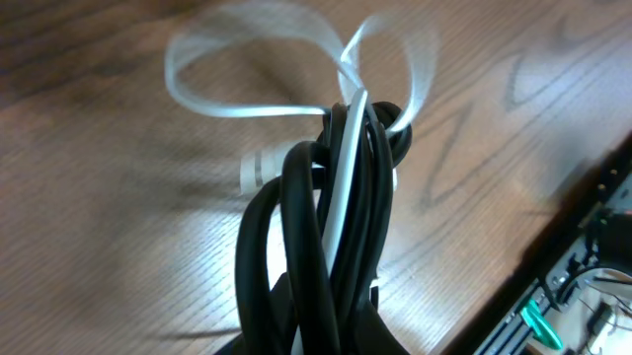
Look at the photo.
Which is nearer to us in this shot, the spot at pixel <245, 89> or the spot at pixel <499, 41>? Reply in plain English.
That would be the spot at pixel <245, 89>.
Depth check: which is nearer the camera, the spot at pixel <464, 334> or the spot at pixel <239, 165>? Reply in plain English.
The closer one is the spot at pixel <239, 165>.
the spot at pixel <185, 97> further from lens than the spot at pixel <456, 120>
No.
What's the camera depth reading for the spot at pixel <156, 155>? Reply in plain English.
Around 208mm.
